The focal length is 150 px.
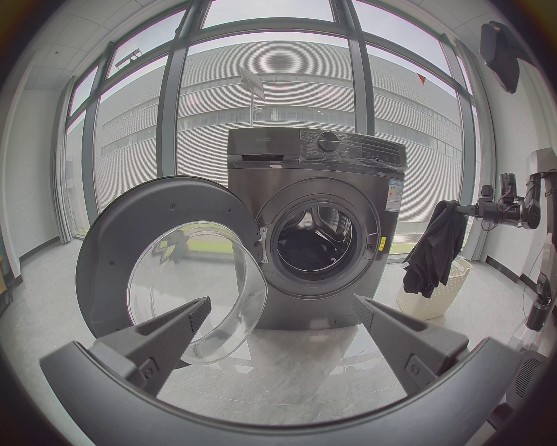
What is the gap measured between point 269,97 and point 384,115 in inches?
34.58

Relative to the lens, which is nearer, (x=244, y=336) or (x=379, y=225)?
(x=244, y=336)

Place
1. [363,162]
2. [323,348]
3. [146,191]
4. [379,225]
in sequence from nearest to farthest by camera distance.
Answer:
[146,191]
[363,162]
[379,225]
[323,348]

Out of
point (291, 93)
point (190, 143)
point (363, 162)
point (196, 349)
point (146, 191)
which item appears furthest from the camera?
point (190, 143)

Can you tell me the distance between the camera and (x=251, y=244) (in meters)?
0.42

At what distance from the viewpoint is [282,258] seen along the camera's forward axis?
25.52 inches

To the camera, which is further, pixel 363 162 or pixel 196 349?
pixel 363 162

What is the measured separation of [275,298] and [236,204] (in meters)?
0.42

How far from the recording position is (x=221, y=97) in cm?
90.0

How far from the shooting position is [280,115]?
933mm

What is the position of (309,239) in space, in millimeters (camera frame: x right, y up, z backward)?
(151, -83, -717)

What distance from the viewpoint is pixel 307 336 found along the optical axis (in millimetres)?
607

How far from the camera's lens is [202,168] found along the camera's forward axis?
1060mm

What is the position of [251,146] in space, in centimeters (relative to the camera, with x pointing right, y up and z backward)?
(-7.5, 21.7, -40.1)

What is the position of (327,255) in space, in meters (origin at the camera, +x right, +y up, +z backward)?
(0.228, -0.152, -0.658)

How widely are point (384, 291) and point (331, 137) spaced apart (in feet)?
3.45

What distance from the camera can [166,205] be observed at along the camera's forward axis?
0.21 meters

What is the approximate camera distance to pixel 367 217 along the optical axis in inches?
18.27

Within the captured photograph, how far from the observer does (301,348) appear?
21.60 inches

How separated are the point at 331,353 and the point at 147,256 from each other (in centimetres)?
75.6

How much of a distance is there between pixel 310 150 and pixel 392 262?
1.41 m

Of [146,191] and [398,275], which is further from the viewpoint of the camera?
[398,275]

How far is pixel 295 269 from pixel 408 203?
1252mm
